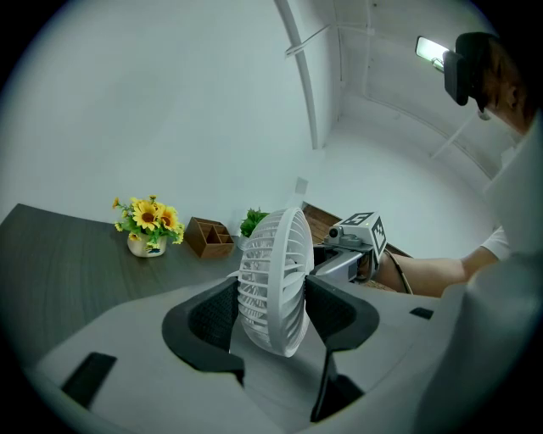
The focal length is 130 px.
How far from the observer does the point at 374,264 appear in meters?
0.165

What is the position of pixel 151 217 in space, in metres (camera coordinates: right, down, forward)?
(-0.331, 0.000, 0.284)

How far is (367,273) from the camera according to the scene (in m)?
0.165

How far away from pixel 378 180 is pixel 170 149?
6.783 feet

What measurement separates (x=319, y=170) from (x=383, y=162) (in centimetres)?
95.3

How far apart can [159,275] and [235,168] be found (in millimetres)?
605

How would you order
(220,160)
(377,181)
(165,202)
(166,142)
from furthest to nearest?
(377,181) → (220,160) → (165,202) → (166,142)

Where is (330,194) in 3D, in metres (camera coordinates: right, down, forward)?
(0.797, -0.302, 1.577)

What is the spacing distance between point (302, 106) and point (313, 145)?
2.132 feet

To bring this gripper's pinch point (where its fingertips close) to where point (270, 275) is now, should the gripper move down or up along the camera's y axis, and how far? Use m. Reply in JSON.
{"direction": "up", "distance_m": 0.020}

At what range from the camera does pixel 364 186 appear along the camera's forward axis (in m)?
1.421

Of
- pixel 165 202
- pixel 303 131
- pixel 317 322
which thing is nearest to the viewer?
pixel 317 322

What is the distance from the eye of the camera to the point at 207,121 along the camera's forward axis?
16.66 inches

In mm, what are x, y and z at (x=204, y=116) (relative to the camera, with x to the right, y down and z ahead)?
(-261, -404, 400)

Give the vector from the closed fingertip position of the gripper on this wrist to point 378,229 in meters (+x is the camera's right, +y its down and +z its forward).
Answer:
(0.173, -0.034, 0.065)

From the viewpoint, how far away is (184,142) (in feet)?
1.304

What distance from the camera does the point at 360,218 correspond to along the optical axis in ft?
0.663

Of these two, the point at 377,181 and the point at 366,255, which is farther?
the point at 377,181

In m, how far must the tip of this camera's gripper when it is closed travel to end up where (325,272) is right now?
0.053

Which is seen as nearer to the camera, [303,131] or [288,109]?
[288,109]

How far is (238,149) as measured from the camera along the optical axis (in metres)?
0.632

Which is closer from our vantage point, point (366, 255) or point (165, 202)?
point (366, 255)

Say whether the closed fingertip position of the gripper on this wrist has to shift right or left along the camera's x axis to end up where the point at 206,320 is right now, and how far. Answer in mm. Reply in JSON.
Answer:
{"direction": "left", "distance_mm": 41}

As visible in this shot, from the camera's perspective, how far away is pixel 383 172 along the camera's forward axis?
4.392 ft

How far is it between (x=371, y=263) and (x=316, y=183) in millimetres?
1662

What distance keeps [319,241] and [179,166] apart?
175.0 cm

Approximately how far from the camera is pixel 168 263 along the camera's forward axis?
13.59 inches
